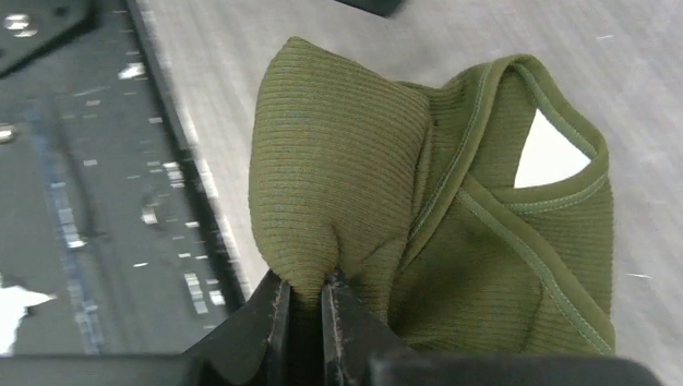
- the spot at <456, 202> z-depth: 16 centimeters.
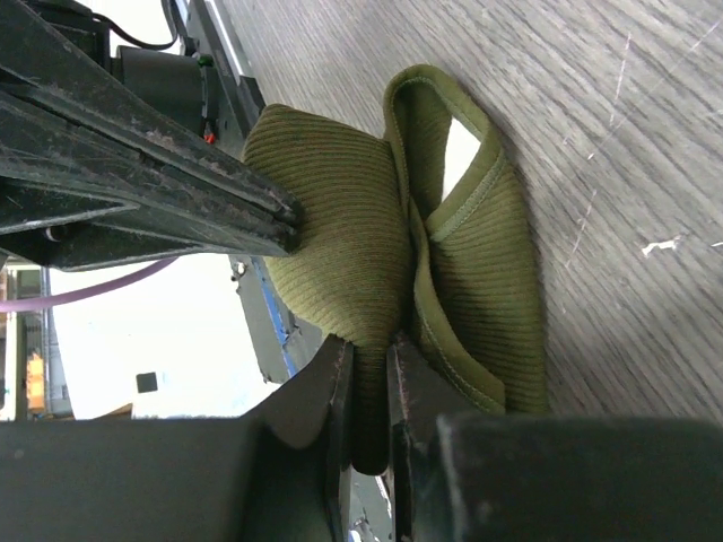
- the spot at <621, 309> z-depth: 11 centimeters.
